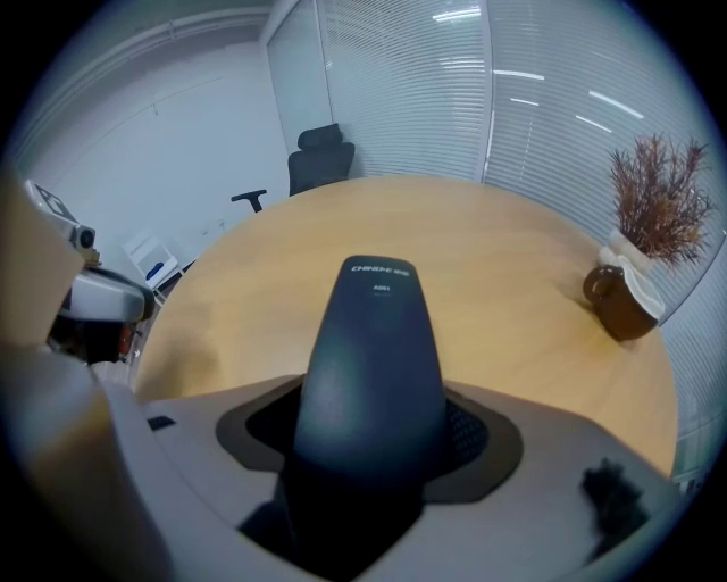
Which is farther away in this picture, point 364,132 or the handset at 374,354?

Point 364,132.

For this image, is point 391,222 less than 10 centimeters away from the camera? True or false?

False.

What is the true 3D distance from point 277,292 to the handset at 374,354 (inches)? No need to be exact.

6 inches.

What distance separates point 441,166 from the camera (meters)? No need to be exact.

0.68 meters.

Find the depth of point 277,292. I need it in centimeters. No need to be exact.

18 centimeters.

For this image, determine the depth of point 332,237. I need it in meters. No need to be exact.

0.26 meters.

